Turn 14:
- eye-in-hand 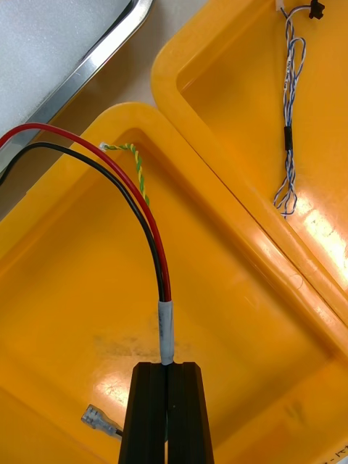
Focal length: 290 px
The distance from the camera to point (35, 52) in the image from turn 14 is 0.208 m.
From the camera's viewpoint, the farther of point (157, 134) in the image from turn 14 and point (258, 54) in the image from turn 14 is point (258, 54) in the image from turn 14.
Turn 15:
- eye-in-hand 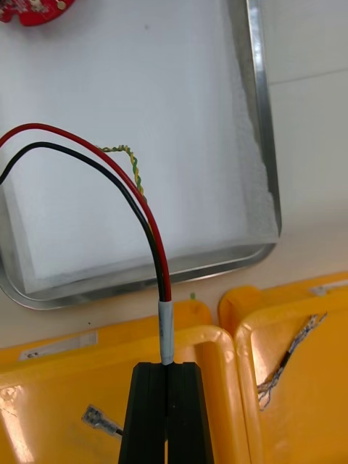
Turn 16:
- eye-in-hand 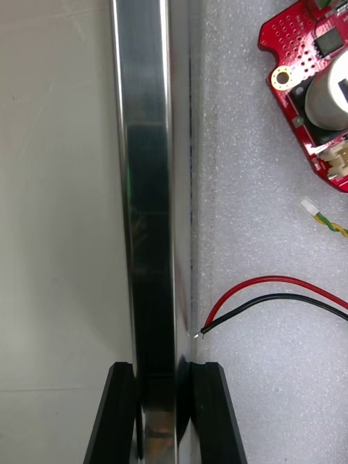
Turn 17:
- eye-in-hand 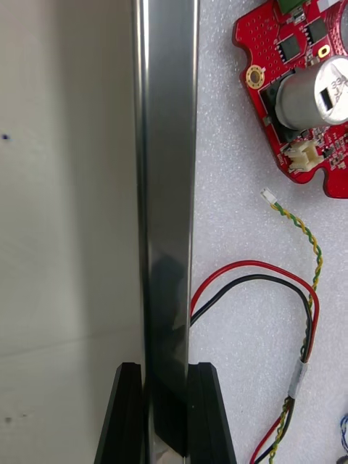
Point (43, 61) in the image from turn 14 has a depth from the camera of 0.210 m.
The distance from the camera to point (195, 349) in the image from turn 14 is 0.286 m.
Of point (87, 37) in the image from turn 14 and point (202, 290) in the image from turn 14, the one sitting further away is point (202, 290) in the image from turn 14.
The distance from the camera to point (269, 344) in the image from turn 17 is 0.171 m.
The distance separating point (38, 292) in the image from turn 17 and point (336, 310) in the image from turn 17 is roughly 0.177 m.
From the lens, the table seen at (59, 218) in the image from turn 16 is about 0.098 m away.
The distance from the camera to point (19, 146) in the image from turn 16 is 0.091 m.
